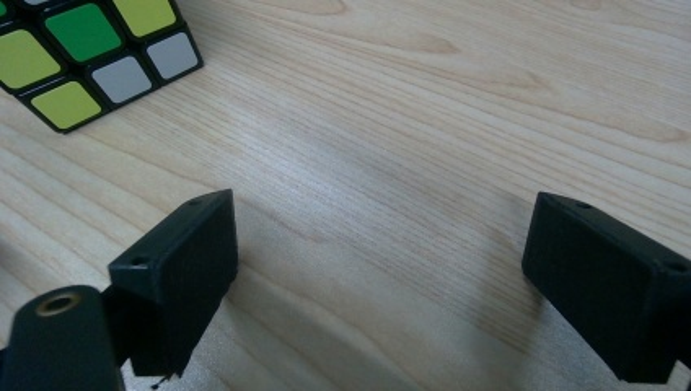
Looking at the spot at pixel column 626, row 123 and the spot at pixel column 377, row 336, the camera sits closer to the spot at pixel column 377, row 336.
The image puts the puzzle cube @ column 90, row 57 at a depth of 11 cm.
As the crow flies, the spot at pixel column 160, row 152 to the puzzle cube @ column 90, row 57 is 3 cm.
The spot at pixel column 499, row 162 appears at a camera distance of 11 cm.
